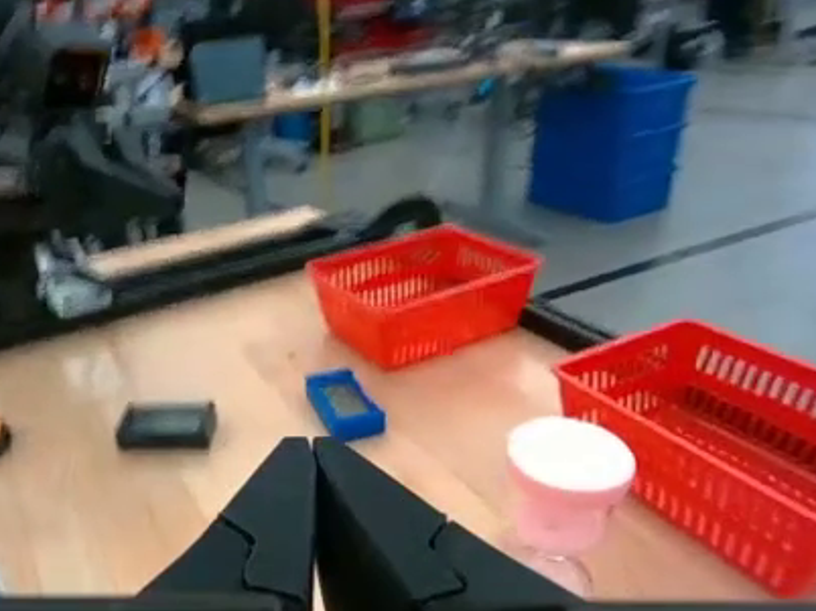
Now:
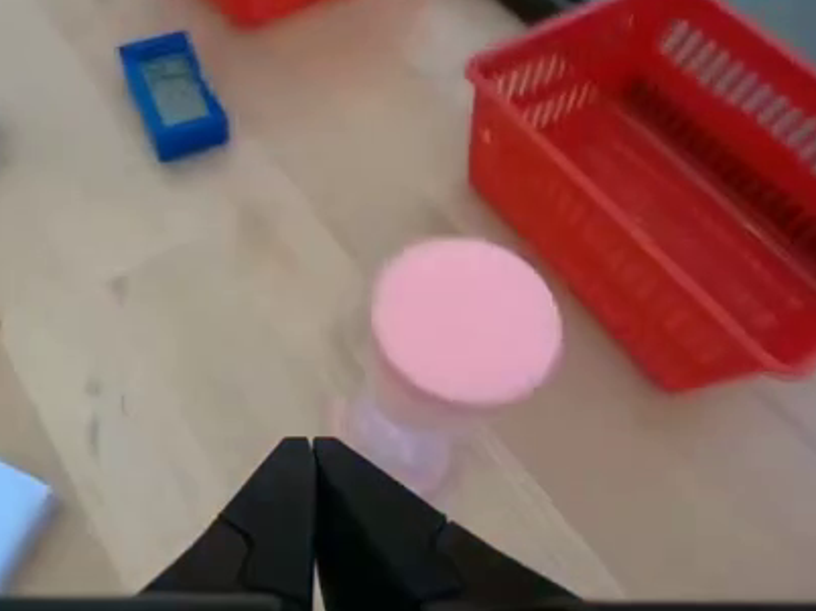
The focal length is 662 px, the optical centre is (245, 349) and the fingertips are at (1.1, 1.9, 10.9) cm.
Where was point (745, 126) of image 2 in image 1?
[776, 407]
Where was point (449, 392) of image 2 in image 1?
[566, 484]
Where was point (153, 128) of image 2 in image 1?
[331, 422]
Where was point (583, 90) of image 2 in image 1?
[646, 395]
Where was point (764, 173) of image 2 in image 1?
[800, 436]
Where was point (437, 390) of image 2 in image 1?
[555, 484]
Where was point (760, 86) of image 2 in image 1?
[774, 379]
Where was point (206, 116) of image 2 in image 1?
[367, 413]
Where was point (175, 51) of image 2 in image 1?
[344, 381]
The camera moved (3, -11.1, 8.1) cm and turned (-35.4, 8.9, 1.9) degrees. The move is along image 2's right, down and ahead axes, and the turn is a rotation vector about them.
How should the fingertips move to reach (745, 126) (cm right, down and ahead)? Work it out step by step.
Same point in image 1: (776, 407)
Lens distortion: small
Corrected for the turn = (776, 407) rotated by (35.4, -8.9, -1.9) degrees = (682, -39)
Disparity in y = -39 − 126 = -165 px
Pixels from centre = -39 − 349 = -388 px
Depth = (focal length × move down − pixels from centre × move ahead) / disparity = (662 × (-11.1) − (-388) × 8.1) / (-165) = (-7348.2 − (-3142.8)) / (-165) = -4205.4 / (-165) = 25.5 cm
Right of the camera ≈ 19.6 cm
Down from the camera ≈ -8.7 cm
Offset = (right, down, depth) − fingertips = (19.6, -8.7, 25.5) − (1.1, 1.9, 10.9) = (18.5, -10.6, 14.6) cm
If I closed now, would that point be between the fingertips? no
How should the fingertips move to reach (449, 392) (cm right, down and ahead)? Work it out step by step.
Same point in image 1: (566, 484)
Lens distortion: small
Corrected for the turn = (566, 484) rotated by (35.4, -8.9, -1.9) degrees = (460, 50)
Disparity in y = 50 − 392 = -342 px
Pixels from centre = 50 − 349 = -299 px
Depth = (focal length × move down − pixels from centre × move ahead) / disparity = (662 × (-11.1) − (-299) × 8.1) / (-342) = (-7348.2 − (-2421.9)) / (-342) = -4926.3 / (-342) = 14.4 cm
Right of the camera = (x − centre x) × depth / focal length = (449 − 245) × 14.4 / 662 = 4.4 cm
Down from the camera = (y − centre y) × depth / focal length = (392 − 349) × 14.4 / 662 = 0.9 cm
Offset = (right, down, depth) − fingertips = (4.4, 0.9, 14.4) − (1.1, 1.9, 10.9) = (3.3, -1.0, 3.5) cm
If I closed now, would that point be between the fingertips? no
